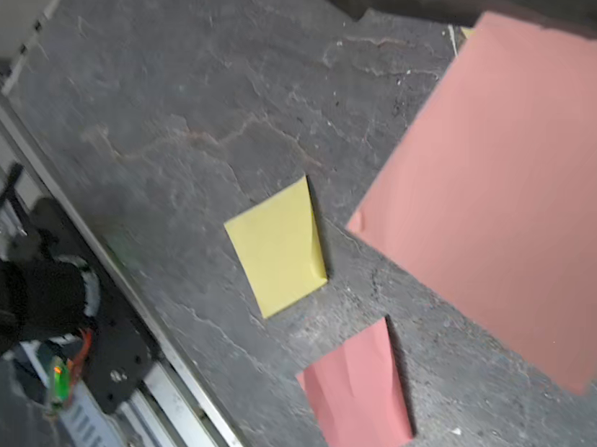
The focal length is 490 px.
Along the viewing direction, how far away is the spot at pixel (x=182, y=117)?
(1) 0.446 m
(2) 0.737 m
1
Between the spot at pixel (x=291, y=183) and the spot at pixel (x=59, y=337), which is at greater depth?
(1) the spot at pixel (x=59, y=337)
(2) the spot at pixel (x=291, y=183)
1
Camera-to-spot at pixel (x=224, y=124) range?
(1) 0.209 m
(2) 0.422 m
2
